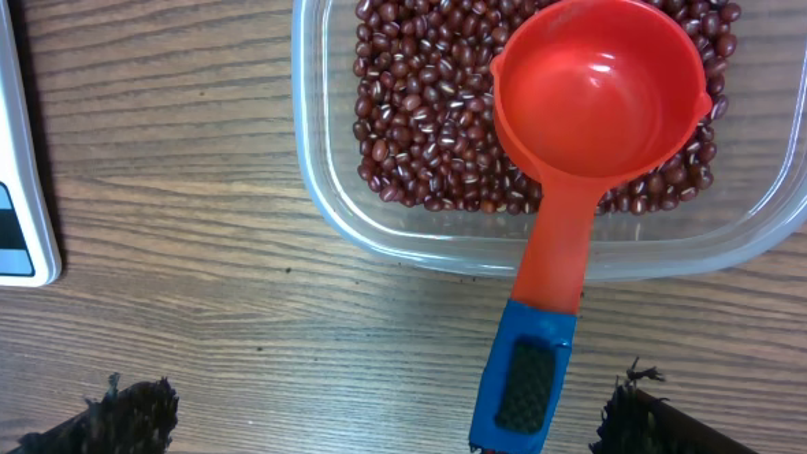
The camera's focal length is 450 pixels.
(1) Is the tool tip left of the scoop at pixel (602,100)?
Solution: Yes.
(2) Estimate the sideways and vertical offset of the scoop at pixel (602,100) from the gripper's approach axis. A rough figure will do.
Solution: 7 centimeters to the right; 5 centimeters up.
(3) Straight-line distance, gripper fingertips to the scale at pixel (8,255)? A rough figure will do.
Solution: Around 27 centimeters.
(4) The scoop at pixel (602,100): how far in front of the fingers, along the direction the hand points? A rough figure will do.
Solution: Around 9 centimeters.
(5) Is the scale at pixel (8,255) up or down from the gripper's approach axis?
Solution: Down.
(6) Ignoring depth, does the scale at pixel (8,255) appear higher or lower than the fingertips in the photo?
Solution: Higher.
